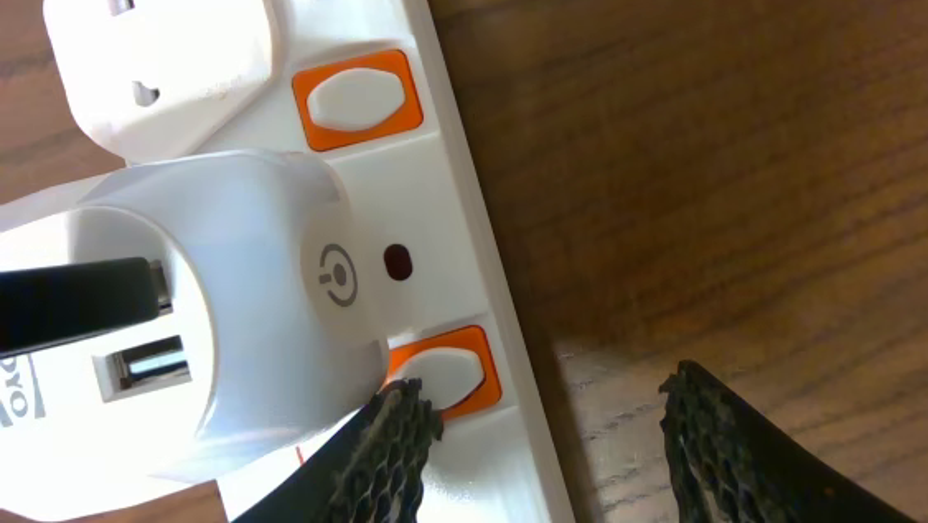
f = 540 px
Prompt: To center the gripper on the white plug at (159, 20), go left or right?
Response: left

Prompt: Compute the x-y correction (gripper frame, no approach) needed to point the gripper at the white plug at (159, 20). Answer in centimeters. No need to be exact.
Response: 7cm to the left and 6cm up

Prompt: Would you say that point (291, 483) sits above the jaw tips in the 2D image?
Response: no

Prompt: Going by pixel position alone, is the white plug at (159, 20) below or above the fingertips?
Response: above

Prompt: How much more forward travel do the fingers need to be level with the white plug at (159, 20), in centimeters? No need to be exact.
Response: 3cm

